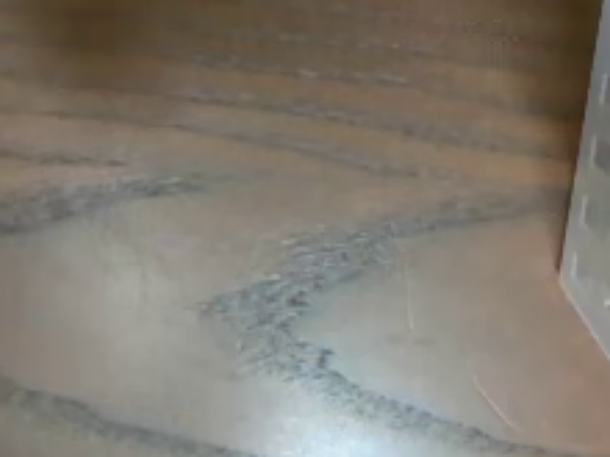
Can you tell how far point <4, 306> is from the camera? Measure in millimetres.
It's 207 millimetres away.
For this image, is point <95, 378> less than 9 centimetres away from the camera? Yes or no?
no
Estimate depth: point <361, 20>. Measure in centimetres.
Around 19.4 centimetres.
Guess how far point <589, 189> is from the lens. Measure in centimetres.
Roughly 19.4 centimetres from the viewpoint.
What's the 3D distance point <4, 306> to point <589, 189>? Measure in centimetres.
It comes to 13.3 centimetres.
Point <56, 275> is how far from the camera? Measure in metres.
Maybe 0.206 metres.
